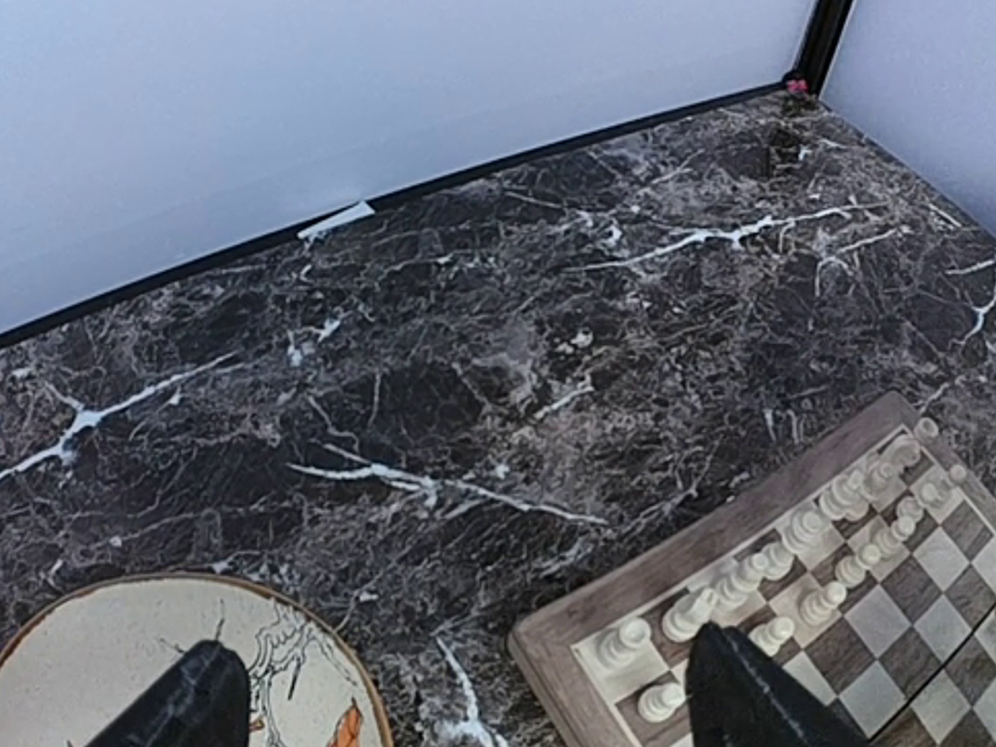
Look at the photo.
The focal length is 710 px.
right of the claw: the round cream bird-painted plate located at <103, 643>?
no

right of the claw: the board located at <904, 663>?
yes

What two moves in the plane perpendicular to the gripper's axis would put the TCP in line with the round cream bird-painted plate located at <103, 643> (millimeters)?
Go 167 mm left and 171 mm down.

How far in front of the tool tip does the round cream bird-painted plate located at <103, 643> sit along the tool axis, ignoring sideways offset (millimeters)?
Looks like 124 mm.

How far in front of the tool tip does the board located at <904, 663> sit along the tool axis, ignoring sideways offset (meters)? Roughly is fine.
About 0.11 m along the axis.

